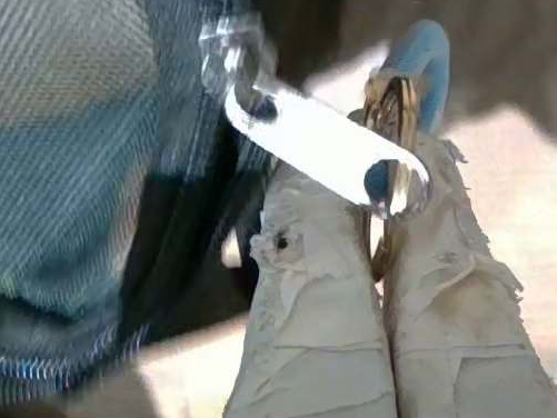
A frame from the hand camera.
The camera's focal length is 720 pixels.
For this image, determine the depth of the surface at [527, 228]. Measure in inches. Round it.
It's roughly 12 in from the lens.
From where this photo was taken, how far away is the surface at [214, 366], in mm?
Roughly 371 mm.
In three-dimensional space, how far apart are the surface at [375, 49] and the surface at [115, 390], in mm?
I'd say 240 mm.
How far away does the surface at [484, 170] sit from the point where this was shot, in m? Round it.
Its depth is about 0.28 m.
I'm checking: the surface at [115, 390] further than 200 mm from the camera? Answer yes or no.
yes
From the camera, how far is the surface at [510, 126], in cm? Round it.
About 27 cm from the camera.
